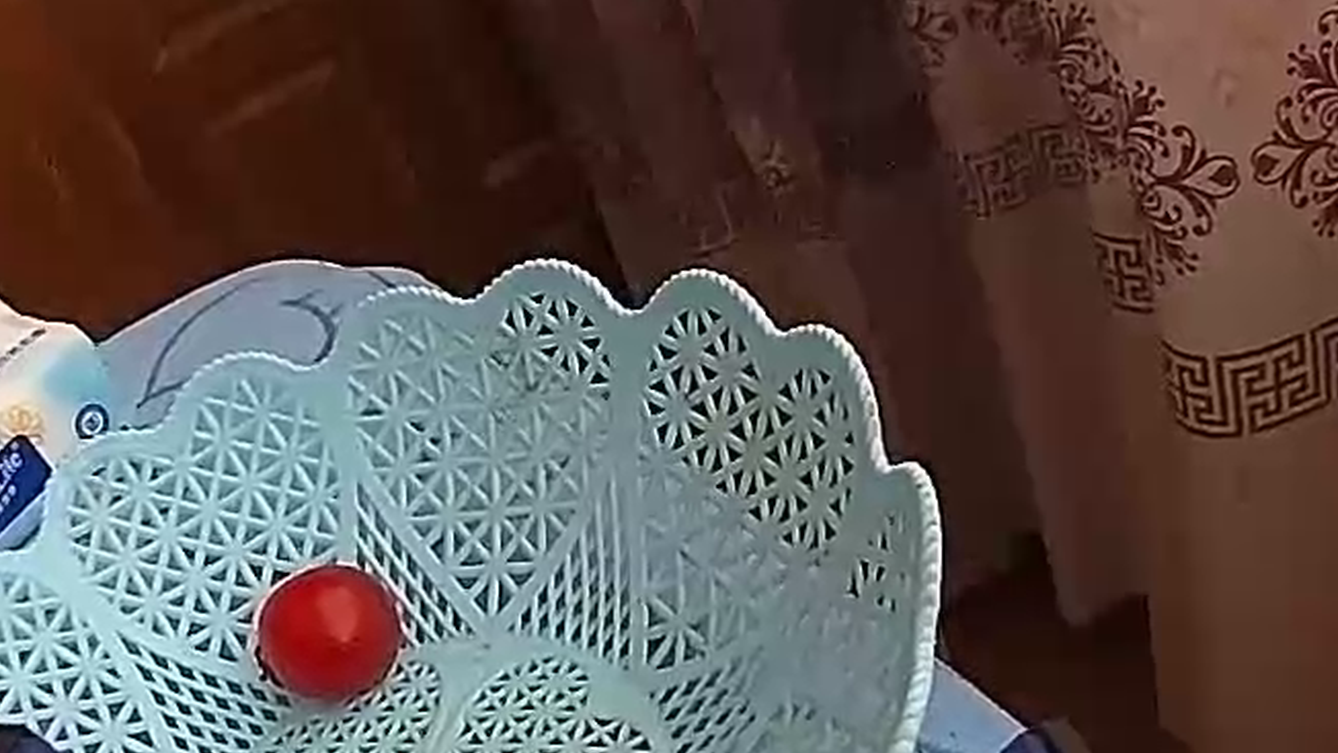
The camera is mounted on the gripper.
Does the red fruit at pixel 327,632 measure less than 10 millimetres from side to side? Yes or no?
no
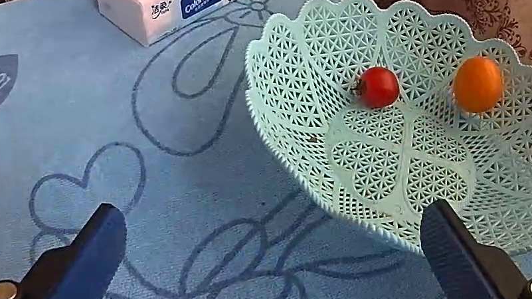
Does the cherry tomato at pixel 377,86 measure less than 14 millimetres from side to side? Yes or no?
no
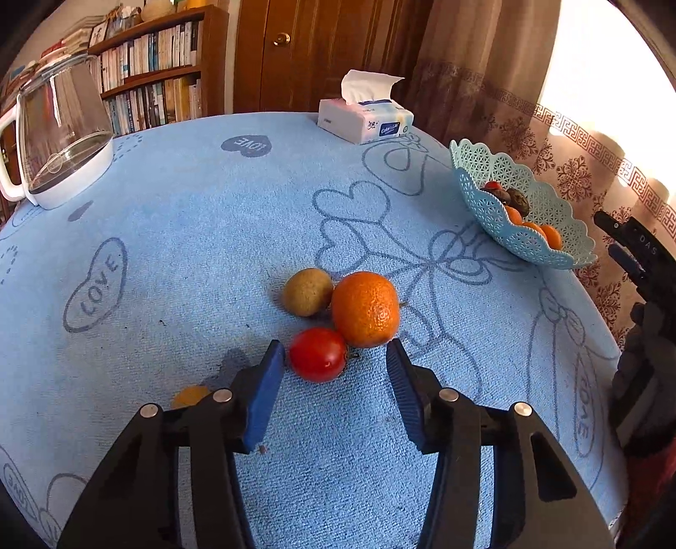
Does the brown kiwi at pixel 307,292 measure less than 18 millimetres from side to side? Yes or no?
no
